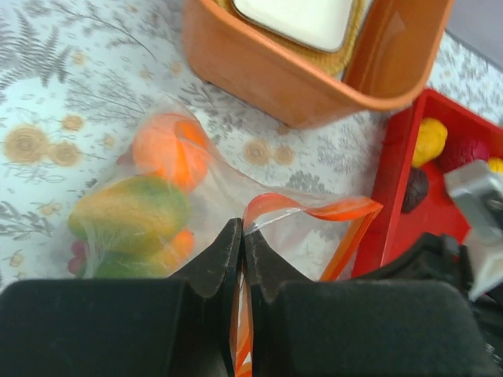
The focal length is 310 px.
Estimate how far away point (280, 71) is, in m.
0.301
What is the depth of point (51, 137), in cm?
35.8
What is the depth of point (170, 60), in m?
0.407
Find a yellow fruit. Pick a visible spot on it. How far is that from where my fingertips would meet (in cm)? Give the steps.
Where the fingertips would meet: at (242, 228), depth: about 14.9 cm
Yellow fruit: at (432, 135), depth: about 45.2 cm
Forward = object depth - fingertip depth = 45.2 - 14.9 = 30.3 cm
Right of the fingertips: about 27.9 cm
Down from the fingertips: about -10.1 cm
Total distance = sqrt(forward^2 + right^2 + down^2) = sqrt(30.3^2 + 27.9^2 + (-10.1)^2) = 42.4 cm
